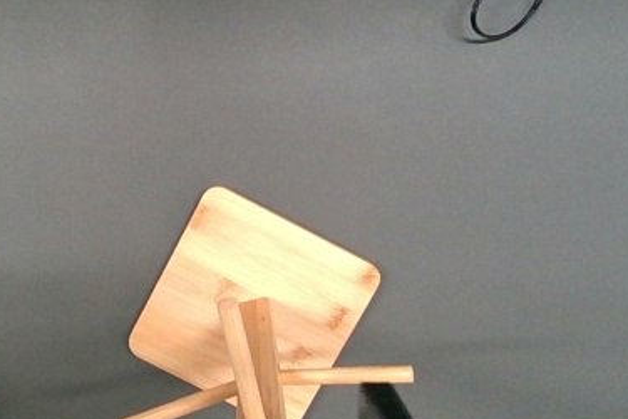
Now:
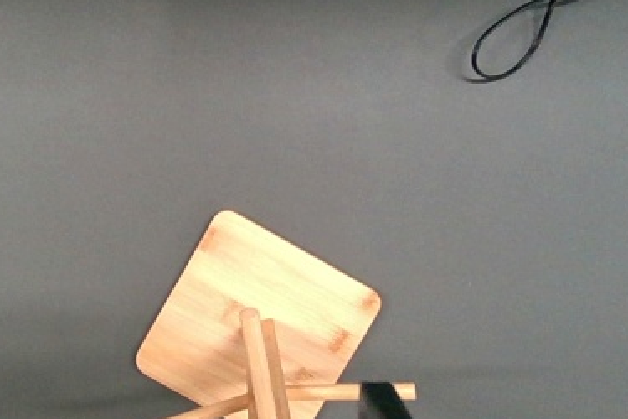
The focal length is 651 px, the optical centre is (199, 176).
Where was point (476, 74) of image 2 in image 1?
[476, 34]
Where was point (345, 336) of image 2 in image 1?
[344, 312]
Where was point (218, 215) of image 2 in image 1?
[208, 192]
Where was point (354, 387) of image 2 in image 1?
[352, 374]
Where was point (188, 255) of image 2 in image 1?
[178, 234]
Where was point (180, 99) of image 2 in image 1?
[163, 72]
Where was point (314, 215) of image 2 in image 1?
[308, 188]
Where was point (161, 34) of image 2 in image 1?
[141, 3]
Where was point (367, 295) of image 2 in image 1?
[366, 270]
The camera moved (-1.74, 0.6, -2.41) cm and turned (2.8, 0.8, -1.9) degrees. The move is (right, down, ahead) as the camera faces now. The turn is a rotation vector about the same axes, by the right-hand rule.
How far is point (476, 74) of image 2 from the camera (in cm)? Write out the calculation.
Same point in image 1: (476, 34)
Lens distortion: small
With the camera's turn undone = (476, 34) rotated by (-2.8, -0.8, 1.9) degrees = (467, 77)
Shift in x = 467 - 476 = -9 px, too small to triangulate
Estimated depth: about 55.1 cm
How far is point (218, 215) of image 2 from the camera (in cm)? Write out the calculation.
Same point in image 1: (208, 192)
Lens distortion: small
With the camera's turn undone = (208, 192) rotated by (-2.8, -0.8, 1.9) degrees = (198, 224)
Shift in x = 198 - 218 = -20 px
Pixels from centre = 198 - 199 = -1 px
Depth = (focal length * move right - pixels from centre * move ahead) / shift = (651 * (-1.74) - (-1) * (-2.41)) / (-20) = (-1132.74 - 2.41) / (-20) = -1135.15 / (-20) = 56.8 cm
